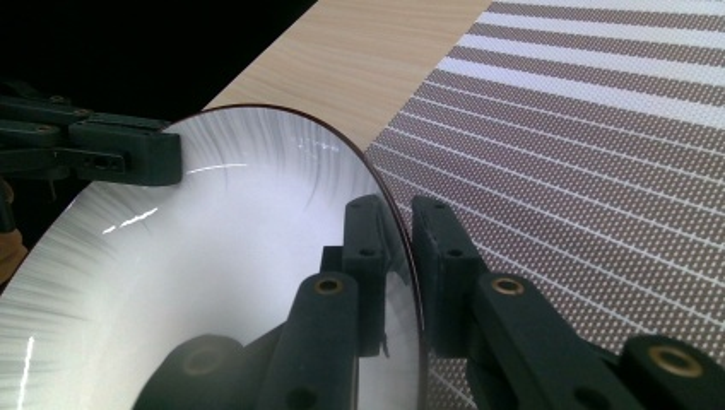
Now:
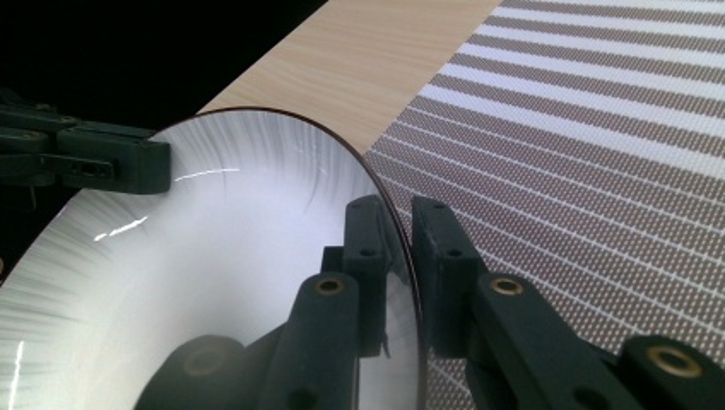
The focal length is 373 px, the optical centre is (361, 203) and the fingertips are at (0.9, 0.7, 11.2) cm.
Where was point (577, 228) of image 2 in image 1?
[579, 218]
